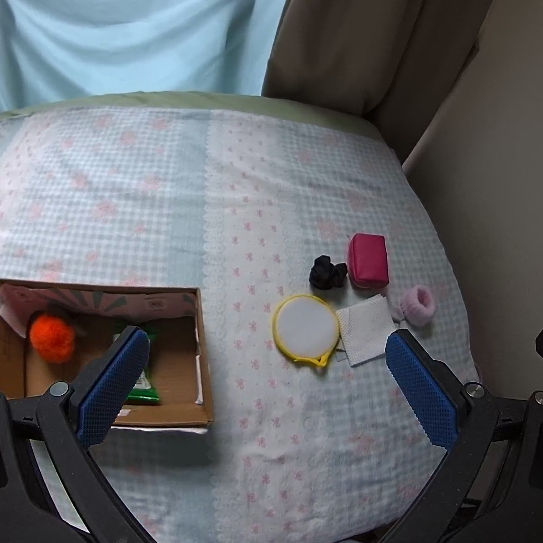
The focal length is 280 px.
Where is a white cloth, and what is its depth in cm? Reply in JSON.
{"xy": [365, 331], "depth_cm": 45.2}
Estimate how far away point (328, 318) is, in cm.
44.5
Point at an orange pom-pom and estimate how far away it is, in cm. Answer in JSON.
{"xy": [52, 338], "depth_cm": 28.7}
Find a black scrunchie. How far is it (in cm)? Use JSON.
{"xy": [327, 273], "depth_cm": 45.4}
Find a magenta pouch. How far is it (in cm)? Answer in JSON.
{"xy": [367, 260], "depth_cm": 48.5}
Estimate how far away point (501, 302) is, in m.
0.540
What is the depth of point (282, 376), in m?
0.398
